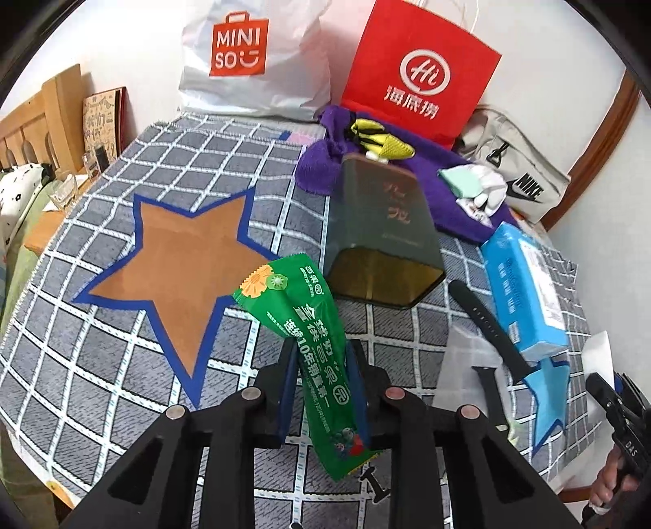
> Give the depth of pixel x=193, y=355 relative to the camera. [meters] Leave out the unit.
0.143
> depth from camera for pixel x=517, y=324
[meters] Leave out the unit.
0.200
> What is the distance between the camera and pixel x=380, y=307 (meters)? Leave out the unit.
0.201
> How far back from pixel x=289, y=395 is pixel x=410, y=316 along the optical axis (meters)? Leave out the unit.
0.118
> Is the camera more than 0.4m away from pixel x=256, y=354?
No.
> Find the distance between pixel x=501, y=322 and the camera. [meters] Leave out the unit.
0.225
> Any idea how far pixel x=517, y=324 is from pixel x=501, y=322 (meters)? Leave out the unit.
0.025
